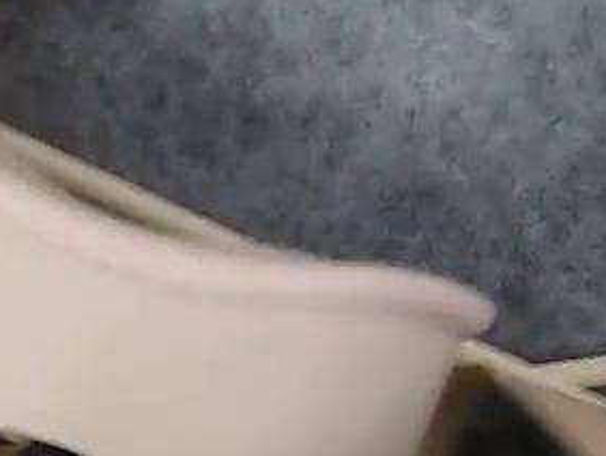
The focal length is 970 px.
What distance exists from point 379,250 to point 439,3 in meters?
0.049

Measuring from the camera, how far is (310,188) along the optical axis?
7.14 inches

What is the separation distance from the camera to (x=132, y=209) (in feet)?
0.564

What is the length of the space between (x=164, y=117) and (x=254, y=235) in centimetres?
2.7

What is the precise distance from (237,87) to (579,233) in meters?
0.073

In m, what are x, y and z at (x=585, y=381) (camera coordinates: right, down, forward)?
(0.055, 0.030, 0.191)

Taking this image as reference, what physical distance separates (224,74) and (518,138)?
2.31 inches

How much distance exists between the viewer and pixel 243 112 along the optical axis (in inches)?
7.04

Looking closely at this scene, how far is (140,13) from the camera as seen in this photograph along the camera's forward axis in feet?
0.574

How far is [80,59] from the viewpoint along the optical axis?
0.566 ft

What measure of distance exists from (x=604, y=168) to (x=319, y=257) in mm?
60

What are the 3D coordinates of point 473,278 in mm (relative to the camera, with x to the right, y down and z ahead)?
(33, 10, 188)

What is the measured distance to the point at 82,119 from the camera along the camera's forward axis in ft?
0.566

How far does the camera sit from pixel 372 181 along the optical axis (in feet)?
0.604

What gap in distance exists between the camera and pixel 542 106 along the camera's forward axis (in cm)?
19.2

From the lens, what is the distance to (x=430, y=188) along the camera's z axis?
18.7 centimetres

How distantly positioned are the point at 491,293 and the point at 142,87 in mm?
77

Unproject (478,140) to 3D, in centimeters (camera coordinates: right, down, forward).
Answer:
(3.4, -1.7, 18.9)
